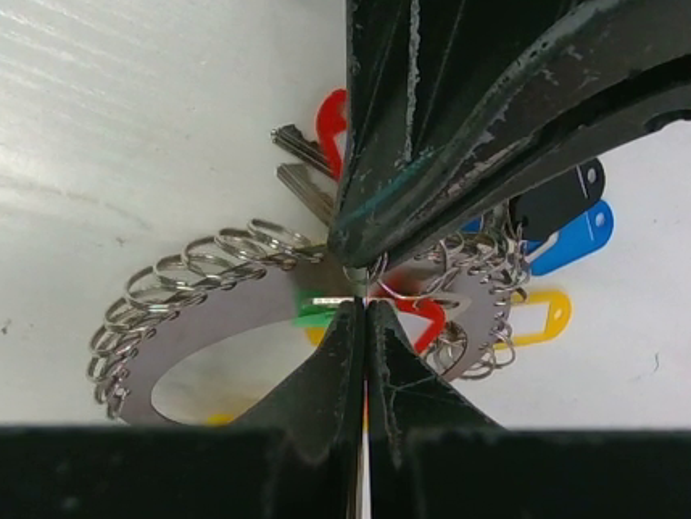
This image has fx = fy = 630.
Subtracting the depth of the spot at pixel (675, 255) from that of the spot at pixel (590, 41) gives -0.190 m.
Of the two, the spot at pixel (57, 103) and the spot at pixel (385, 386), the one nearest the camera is the spot at pixel (385, 386).
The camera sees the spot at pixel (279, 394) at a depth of 0.091 m.
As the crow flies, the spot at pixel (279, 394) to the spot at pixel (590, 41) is 0.065 m.
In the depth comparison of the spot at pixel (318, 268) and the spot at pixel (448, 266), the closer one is the spot at pixel (318, 268).
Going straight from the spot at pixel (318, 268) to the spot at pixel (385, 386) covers 0.074 m.
